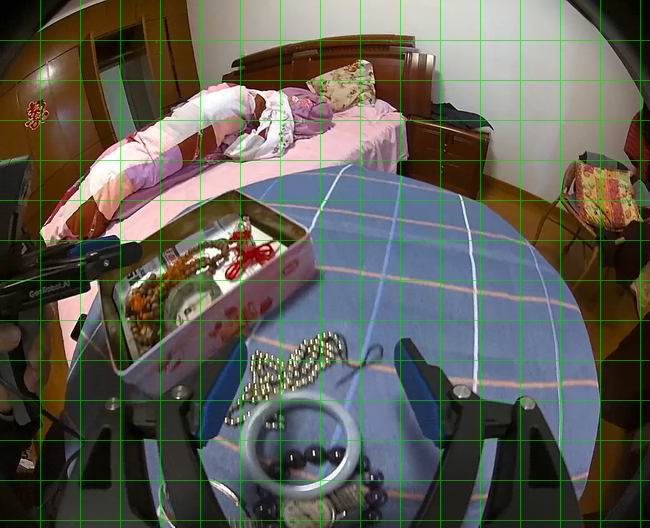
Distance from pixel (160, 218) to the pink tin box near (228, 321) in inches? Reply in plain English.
Measured in 3D, the distance from the pink tin box near (228, 321) to pixel (160, 218) is 25.6 inches.
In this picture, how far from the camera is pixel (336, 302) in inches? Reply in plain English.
The range from the camera to pixel (336, 302) is 8.4 inches.
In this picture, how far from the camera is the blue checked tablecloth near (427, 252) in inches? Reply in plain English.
The blue checked tablecloth near (427, 252) has a depth from the camera of 9.3 inches.
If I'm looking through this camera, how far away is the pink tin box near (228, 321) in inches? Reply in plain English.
The camera is separated from the pink tin box near (228, 321) by 7.1 inches.
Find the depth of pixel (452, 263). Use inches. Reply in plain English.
Measured from the camera, pixel (452, 263) is 8.8 inches away.
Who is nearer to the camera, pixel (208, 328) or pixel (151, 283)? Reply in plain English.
Between pixel (208, 328) and pixel (151, 283), the one that comes first in depth is pixel (208, 328).
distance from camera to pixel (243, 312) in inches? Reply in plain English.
In this image, the depth of pixel (243, 312) is roughly 7.3 inches.
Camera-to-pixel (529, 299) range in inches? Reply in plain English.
The picture puts pixel (529, 299) at a depth of 7.0 inches.
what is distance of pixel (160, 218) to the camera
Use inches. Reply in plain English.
Looking through the camera, pixel (160, 218) is about 25.1 inches away.
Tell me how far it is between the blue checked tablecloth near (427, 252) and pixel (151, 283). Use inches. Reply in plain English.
The distance of the blue checked tablecloth near (427, 252) from pixel (151, 283) is about 11.0 inches.
